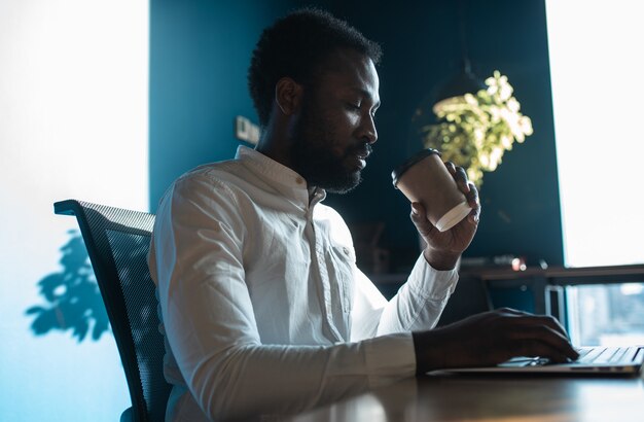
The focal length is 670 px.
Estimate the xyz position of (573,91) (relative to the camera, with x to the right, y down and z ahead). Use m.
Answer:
(1.30, -0.62, 3.45)

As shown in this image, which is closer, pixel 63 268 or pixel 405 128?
pixel 63 268

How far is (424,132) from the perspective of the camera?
353 cm

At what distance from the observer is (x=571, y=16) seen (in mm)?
3490

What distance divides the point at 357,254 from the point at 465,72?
3.32 ft

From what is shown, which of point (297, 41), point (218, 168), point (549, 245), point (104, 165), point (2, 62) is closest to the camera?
point (218, 168)

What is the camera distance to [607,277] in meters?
2.57

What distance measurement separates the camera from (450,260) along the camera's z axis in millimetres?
1292

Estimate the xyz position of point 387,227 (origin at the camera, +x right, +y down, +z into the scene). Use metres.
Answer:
(0.36, 0.09, 3.67)

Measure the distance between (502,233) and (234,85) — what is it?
155 cm

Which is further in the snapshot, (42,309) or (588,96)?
(588,96)

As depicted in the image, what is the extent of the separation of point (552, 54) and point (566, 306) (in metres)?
1.31

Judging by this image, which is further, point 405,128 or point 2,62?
point 405,128

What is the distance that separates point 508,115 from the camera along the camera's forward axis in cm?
294

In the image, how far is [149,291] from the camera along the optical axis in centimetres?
110

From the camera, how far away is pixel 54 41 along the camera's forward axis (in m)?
1.98

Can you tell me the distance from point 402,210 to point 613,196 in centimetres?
106

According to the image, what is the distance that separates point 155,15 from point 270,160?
153 centimetres

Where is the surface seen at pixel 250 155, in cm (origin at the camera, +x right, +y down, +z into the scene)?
(-14, -11, 131)

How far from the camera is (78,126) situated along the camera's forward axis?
2.06 meters

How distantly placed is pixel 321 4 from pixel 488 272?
2.20 m

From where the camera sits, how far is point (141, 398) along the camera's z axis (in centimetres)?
101

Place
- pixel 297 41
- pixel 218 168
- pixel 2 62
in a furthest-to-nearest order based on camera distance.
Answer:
1. pixel 2 62
2. pixel 297 41
3. pixel 218 168
